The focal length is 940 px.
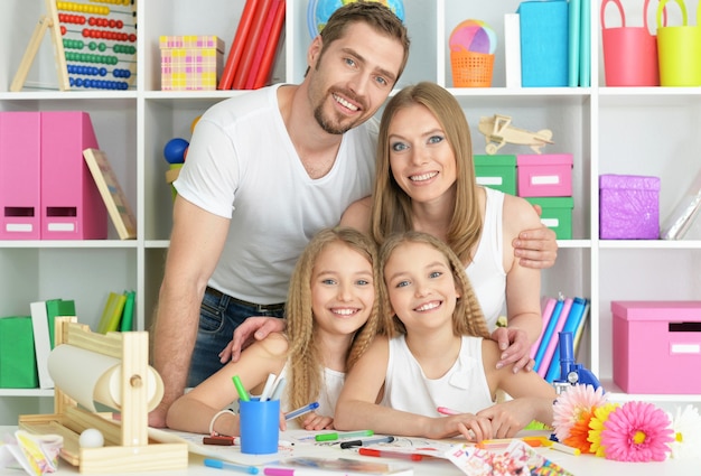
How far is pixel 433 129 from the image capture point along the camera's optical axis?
2.04 m

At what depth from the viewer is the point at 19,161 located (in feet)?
9.50

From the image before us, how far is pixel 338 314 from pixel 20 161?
4.97 ft

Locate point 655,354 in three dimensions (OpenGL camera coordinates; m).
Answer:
(0.89, -0.34, -2.74)

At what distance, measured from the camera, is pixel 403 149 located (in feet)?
6.73

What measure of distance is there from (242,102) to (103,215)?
3.49 feet

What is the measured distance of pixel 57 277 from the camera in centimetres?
325

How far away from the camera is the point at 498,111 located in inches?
122

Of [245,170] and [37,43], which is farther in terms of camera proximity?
[37,43]

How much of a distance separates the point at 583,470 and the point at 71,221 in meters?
2.06

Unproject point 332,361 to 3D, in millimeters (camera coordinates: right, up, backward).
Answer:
(-37, -244, -1856)

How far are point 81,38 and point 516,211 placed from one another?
166cm

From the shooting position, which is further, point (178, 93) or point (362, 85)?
point (178, 93)

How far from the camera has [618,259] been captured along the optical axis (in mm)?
3113

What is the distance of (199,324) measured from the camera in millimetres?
2475

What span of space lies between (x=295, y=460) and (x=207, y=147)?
974mm

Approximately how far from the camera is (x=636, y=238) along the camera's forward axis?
2.80 m

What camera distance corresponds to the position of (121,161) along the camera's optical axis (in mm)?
3215

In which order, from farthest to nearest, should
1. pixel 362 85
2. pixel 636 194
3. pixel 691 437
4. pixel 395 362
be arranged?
pixel 636 194 > pixel 362 85 > pixel 395 362 > pixel 691 437

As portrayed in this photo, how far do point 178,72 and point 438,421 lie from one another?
174 centimetres

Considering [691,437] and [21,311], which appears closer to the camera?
[691,437]

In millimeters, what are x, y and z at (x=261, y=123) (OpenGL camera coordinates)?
(-208, 267, -2189)

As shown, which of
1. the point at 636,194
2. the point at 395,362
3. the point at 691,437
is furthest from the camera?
the point at 636,194
